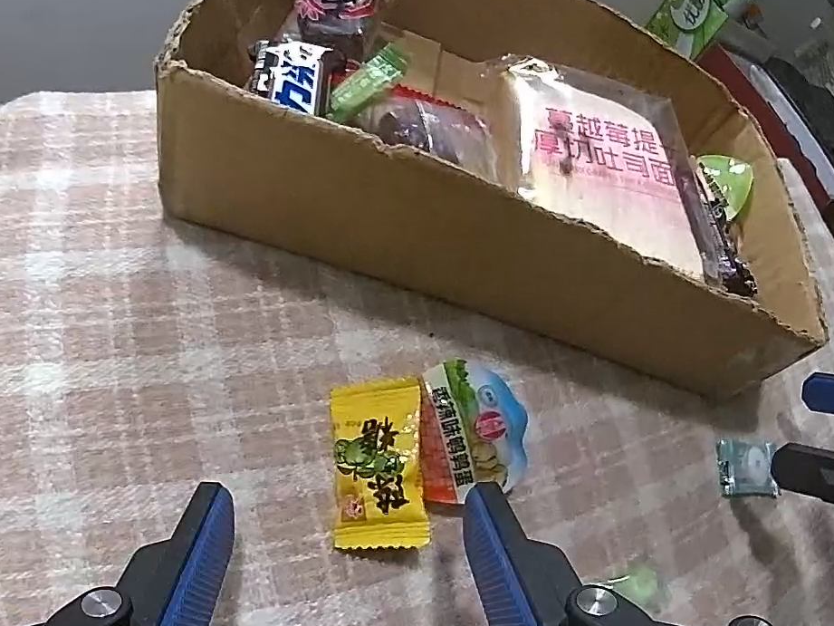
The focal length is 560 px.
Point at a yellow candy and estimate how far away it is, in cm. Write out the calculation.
Location: (376, 466)
Edge pixels: (334, 466), (420, 464)
Apparent span = √((420 - 334)² + (466 - 464)²) = 86 px
Real span ≈ 2.4 cm
Distance = focal length × real span / apparent span = 560 × 2.4 / 86 = 15.6 cm
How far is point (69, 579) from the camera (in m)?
0.125
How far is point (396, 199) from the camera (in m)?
0.146
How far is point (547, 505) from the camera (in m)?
0.171
